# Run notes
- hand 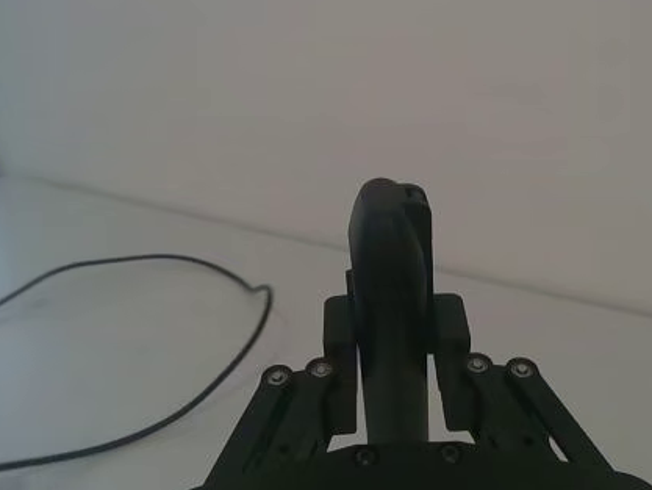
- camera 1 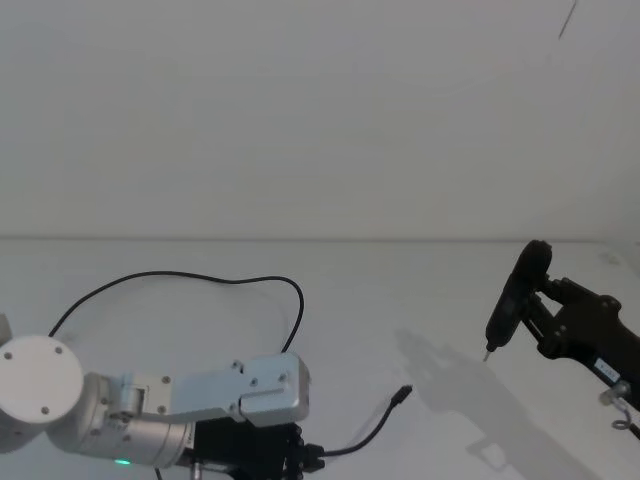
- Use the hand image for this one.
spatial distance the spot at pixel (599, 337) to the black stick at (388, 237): 37.4 cm
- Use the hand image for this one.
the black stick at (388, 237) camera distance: 14.8 cm
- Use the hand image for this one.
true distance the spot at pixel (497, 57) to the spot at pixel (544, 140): 7.7 cm
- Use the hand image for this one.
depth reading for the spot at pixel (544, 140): 48.3 cm
